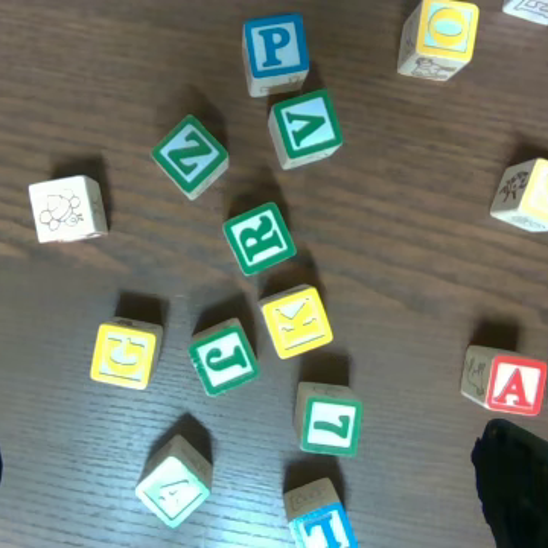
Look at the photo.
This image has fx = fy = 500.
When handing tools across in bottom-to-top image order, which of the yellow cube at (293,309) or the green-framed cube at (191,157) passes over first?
The yellow cube.
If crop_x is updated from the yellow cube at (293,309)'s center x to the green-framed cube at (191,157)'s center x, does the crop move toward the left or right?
Left.
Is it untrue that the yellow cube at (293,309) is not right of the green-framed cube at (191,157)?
Yes.
